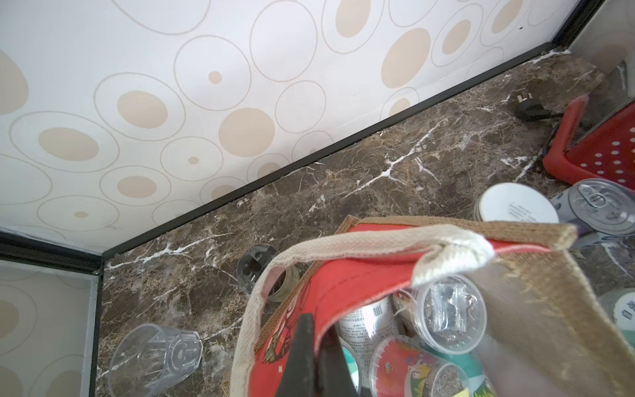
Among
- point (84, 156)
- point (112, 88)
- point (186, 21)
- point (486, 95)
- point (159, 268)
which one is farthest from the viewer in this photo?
point (486, 95)

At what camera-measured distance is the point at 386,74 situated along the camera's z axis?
0.44m

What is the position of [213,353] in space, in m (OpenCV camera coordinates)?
(-0.163, 0.233, 0.357)

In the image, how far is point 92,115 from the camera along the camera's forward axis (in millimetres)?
300

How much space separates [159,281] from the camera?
0.43 m

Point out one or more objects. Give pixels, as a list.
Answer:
- clear drinking glass (154, 358)

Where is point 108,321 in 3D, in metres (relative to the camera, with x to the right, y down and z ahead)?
(-0.381, 0.213, 0.409)

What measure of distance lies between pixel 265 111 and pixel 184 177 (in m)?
0.20

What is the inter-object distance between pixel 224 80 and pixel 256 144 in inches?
5.23

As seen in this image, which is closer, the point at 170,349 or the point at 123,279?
the point at 170,349

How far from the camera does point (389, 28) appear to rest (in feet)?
1.22

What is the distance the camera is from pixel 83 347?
1.423 feet

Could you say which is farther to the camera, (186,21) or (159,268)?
(159,268)

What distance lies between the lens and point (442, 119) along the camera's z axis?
475 mm

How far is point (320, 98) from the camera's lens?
0.42 meters

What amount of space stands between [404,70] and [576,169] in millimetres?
322

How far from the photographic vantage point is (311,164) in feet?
1.59

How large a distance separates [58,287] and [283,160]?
1.650 feet
